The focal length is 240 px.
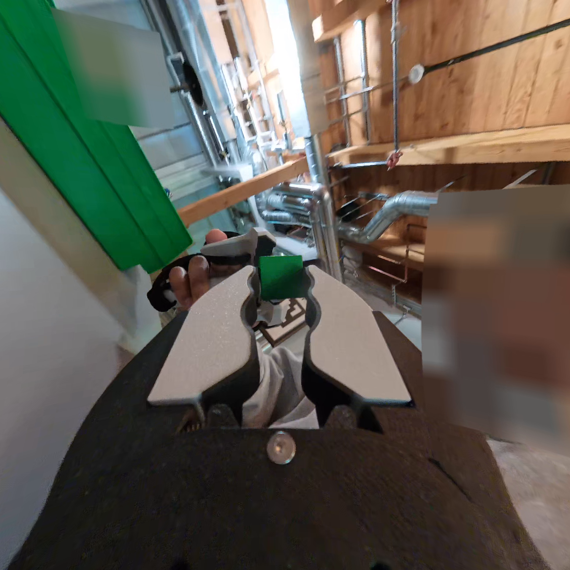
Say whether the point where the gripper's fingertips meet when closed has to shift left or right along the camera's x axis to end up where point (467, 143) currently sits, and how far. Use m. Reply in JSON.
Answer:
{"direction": "right", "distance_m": 1.471}

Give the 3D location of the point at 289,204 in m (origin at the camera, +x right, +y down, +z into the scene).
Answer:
(0.061, -1.130, 3.378)

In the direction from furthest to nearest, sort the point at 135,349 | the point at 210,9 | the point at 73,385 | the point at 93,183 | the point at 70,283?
the point at 210,9 > the point at 93,183 > the point at 135,349 > the point at 70,283 > the point at 73,385

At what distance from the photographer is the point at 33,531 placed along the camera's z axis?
43 mm

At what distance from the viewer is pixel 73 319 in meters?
0.153

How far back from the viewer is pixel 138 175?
0.965 ft

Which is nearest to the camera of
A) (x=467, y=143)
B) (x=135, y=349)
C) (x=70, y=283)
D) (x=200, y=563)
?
(x=200, y=563)

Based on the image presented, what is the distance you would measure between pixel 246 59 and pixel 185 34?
108.7 cm

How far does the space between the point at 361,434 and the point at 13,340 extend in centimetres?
14.0

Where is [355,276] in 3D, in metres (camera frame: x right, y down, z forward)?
(1.118, -0.135, 3.808)

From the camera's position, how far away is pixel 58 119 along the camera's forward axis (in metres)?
0.252

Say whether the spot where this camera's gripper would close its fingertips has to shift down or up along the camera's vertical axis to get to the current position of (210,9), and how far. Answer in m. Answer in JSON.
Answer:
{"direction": "up", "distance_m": 4.021}

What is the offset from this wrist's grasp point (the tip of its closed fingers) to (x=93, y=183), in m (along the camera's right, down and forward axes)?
(-0.223, -0.109, 0.137)

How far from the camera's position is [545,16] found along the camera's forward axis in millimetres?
1521

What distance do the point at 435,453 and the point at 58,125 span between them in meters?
0.397

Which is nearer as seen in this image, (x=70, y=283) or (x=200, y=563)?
(x=200, y=563)

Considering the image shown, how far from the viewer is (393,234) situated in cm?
343.4

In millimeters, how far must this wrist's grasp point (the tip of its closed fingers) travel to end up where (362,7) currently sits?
3066

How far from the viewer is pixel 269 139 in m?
4.181

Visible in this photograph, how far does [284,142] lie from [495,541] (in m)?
3.494

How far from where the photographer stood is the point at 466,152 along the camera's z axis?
6.318 feet

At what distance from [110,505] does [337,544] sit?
4.0 cm

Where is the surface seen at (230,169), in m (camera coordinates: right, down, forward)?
(-1.054, -2.225, 4.626)

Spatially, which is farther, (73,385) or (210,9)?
(210,9)

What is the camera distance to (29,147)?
25.1 cm

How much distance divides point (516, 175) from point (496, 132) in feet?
1.277
